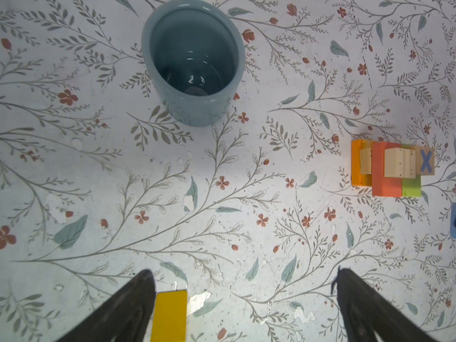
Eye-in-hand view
Question: Should I advise someone starting from the yellow wood block at (366, 151) to search to the left in the image for the teal cup?
1. yes
2. no
Answer: 1

Question: If the yellow wood block at (366, 151) were pushed straight toward the teal cup, which way would it move from the camera's view, right or left?
1. right
2. left
Answer: 2

